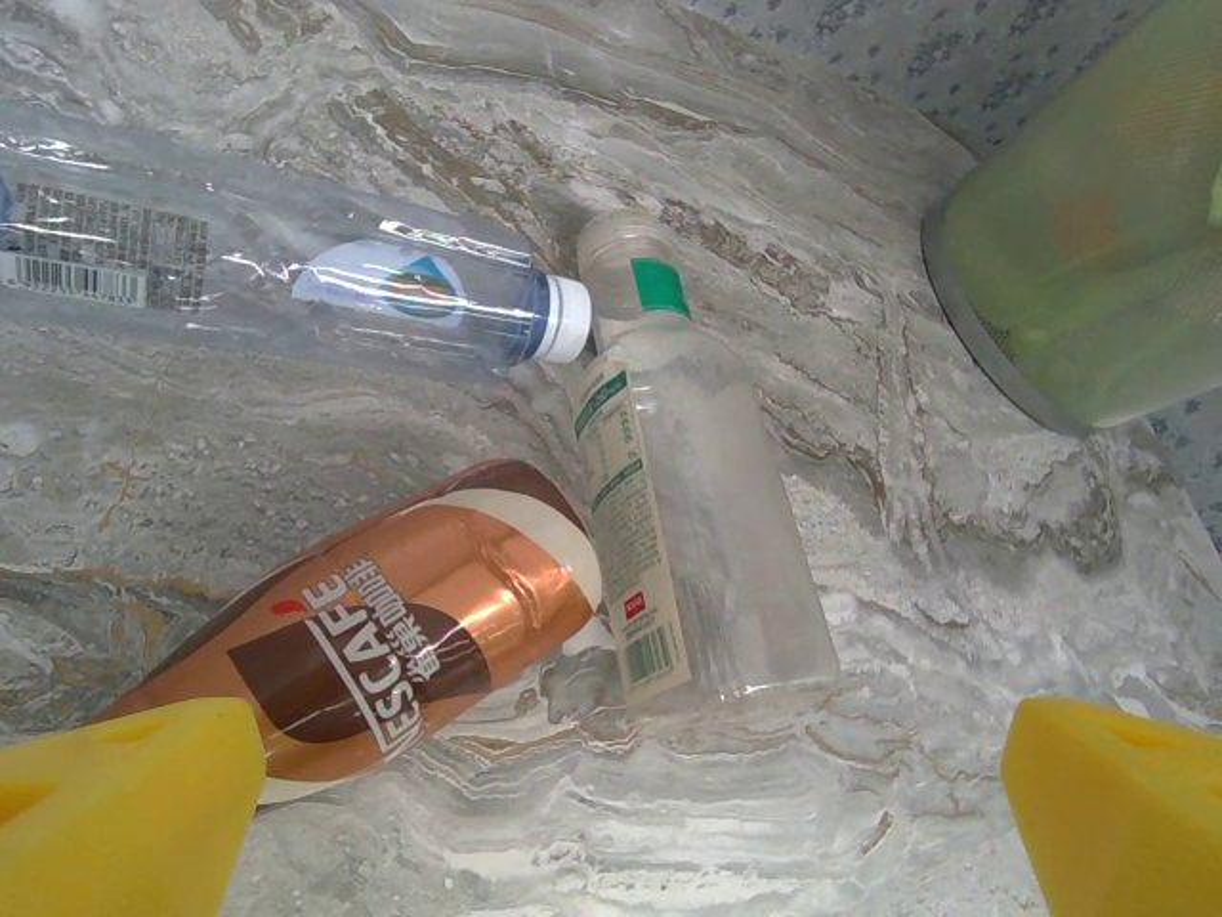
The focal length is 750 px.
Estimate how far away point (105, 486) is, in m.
0.21
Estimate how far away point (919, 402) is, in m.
0.45
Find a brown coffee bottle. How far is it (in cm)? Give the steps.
Position in the image: (363, 644)
Endpoints: (300, 556), (419, 738)
Apparent span = sqrt((419 - 300)^2 + (738 - 556)^2) = 217 px
Real span: about 5.4 cm
Depth = focal length * real span / apparent span = 750 * 5.4 / 217 = 18.7 cm
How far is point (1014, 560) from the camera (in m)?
0.43
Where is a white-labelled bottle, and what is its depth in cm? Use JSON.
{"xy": [715, 610], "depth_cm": 23.2}
